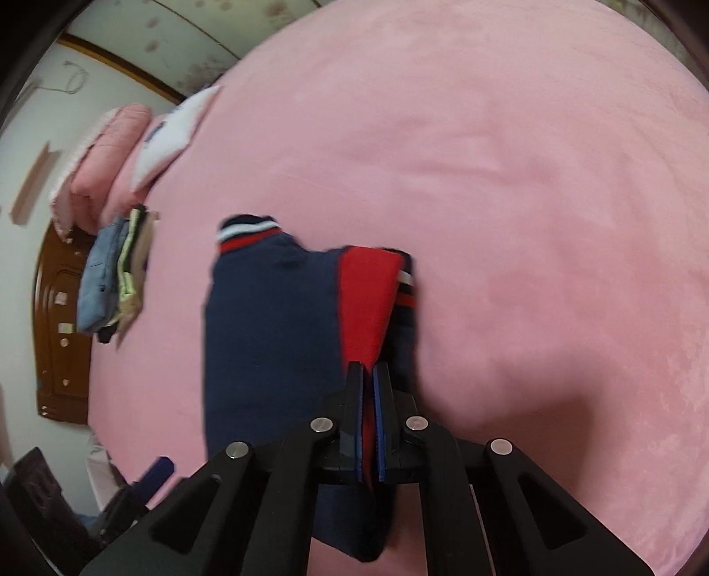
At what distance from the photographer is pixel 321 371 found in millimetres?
127

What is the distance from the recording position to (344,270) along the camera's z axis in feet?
0.448

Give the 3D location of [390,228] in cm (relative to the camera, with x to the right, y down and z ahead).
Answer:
(1.6, -4.4, 15.4)

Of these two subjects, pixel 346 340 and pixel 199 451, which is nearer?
pixel 346 340

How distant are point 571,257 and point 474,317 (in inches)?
2.44

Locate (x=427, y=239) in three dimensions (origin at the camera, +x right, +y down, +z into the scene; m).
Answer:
(0.035, -0.035, 0.142)

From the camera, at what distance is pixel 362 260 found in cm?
13.5

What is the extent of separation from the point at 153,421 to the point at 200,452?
0.110 m

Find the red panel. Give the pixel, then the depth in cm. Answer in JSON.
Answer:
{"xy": [367, 301], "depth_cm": 13.0}

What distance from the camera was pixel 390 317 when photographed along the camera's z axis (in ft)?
0.434

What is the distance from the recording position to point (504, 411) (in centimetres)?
10.6

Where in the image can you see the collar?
(248, 233)

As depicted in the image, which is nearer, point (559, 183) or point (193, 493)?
point (193, 493)

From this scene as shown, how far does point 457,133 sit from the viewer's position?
0.490 ft

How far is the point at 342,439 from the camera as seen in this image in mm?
71

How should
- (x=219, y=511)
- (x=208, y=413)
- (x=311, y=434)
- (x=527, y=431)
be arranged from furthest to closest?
(x=208, y=413)
(x=527, y=431)
(x=311, y=434)
(x=219, y=511)

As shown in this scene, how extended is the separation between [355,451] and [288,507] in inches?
1.08

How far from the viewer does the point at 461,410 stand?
0.115m

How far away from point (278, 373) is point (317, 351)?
0.081 ft
